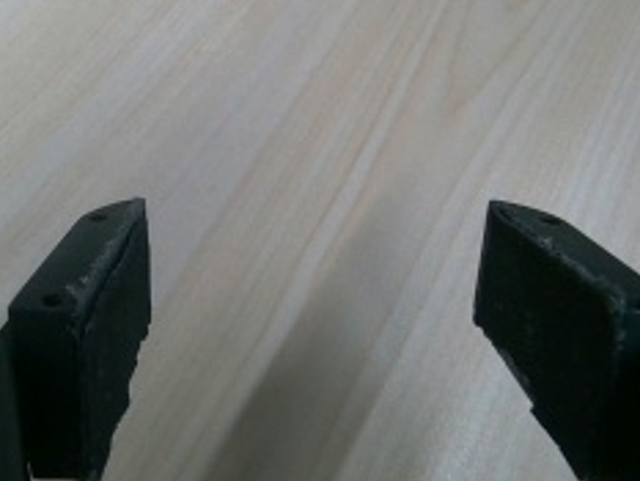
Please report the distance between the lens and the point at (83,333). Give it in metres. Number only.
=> 0.06
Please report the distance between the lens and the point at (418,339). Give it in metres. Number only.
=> 0.14
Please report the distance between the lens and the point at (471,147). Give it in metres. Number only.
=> 0.16
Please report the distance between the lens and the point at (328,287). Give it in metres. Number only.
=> 0.14
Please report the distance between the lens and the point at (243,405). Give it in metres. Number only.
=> 0.13
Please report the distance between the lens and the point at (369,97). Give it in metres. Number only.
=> 0.16
